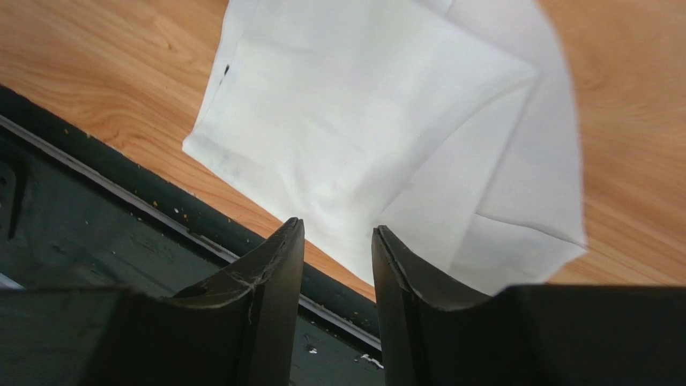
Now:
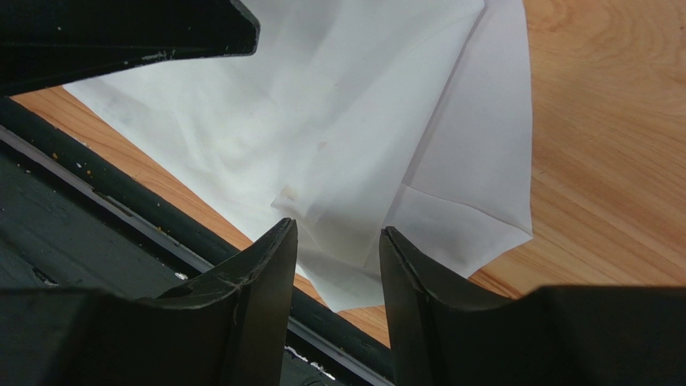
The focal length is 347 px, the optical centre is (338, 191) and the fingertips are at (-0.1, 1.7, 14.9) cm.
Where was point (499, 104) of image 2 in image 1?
[553, 147]
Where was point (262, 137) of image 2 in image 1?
[354, 181]
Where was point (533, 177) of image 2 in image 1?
[585, 202]
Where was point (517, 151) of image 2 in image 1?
[569, 183]
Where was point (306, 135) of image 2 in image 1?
[393, 178]
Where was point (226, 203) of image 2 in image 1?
[322, 237]
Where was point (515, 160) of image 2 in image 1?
[567, 190]
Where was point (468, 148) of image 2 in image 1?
[528, 182]
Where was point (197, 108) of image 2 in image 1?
[297, 160]
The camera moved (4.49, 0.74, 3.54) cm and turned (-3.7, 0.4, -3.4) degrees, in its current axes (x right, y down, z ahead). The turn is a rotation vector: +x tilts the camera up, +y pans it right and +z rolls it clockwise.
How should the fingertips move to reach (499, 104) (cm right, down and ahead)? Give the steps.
In image 1: (553, 147)
Lens distortion: small
Corrected for the turn = (553, 147) rotated by (3.7, -0.4, 3.4) degrees = (555, 137)
Parallax in x = 555 - 499 = 56 px
Pixels from centre = 555 - 338 = 217 px
Depth = (focal length * move right - pixels from centre * move ahead) / parallax = (347 * 4.49 - 217 * 3.54) / 56 = (1558.03 - 768.18) / 56 = 789.85 / 56 = 14.1 cm
Right of the camera = (x - centre x) * depth / focal length = (499 - 338) * 14.1 / 347 = 6.5 cm
Down from the camera = (y - centre y) * depth / focal length = (104 - 191) * 14.1 / 347 = -3.5 cm
From the fingertips = (right, down, depth) - fingertips = (6.5, -3.5, 14.1) - (-0.1, 1.7, 14.9) = (6.6, -5.2, -0.8) cm
Would the fingertips close on that exact spot? no
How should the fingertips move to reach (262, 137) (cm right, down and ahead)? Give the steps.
In image 1: (354, 181)
Lens distortion: small
Corrected for the turn = (354, 181) rotated by (3.7, -0.4, 3.4) degrees = (353, 159)
Parallax in x = 353 - 262 = 91 px
Pixels from centre = 353 - 338 = 15 px
Depth = (focal length * move right - pixels from centre * move ahead) / parallax = (347 * 4.49 - 15 * 3.54) / 91 = (1558.03 - 53.1) / 91 = 1504.93 / 91 = 16.5 cm
Right of the camera = (x - centre x) * depth / focal length = (262 - 338) * 16.5 / 347 = -3.6 cm
Down from the camera = (y - centre y) * depth / focal length = (137 - 191) * 16.5 / 347 = -2.6 cm
From the fingertips = (right, down, depth) - fingertips = (-3.6, -2.6, 16.5) - (-0.1, 1.7, 14.9) = (-3.5, -4.3, 1.6) cm
Would the fingertips close on that exact spot? no
